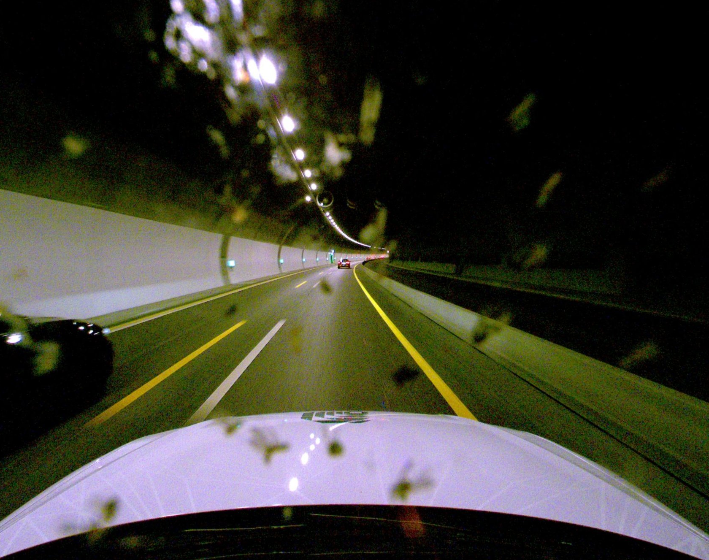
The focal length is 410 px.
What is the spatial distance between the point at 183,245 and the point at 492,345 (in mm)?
15408

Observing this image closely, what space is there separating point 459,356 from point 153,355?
15.9 ft

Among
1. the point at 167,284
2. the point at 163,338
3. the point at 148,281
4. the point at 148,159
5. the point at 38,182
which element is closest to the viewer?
the point at 163,338

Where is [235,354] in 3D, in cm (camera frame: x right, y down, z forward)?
(-192, 117, 650)

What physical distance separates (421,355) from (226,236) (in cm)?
2019

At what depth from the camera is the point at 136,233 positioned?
1358 centimetres

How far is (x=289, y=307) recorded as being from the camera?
12.5 m

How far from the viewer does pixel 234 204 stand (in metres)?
22.3

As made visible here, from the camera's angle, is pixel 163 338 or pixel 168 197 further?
pixel 168 197

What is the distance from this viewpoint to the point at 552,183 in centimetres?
1750

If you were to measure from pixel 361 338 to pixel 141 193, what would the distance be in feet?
31.3

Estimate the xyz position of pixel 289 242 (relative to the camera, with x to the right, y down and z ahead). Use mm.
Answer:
(-8028, -4410, 48681)

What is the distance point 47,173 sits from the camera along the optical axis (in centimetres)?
878

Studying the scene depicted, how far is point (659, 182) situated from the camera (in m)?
12.5

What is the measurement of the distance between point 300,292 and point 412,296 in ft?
22.9

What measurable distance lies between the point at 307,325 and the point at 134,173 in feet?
24.8

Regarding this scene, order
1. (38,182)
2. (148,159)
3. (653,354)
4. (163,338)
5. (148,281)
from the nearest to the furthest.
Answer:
(653,354) → (163,338) → (38,182) → (148,159) → (148,281)

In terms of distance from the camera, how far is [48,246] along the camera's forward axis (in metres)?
9.44

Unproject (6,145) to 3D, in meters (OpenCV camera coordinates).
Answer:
(-6.76, -2.56, 7.36)

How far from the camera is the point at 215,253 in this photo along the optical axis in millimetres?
22835

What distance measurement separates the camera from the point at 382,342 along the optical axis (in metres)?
7.46

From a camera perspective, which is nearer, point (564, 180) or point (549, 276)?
point (564, 180)

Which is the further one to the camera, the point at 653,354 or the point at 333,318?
the point at 333,318
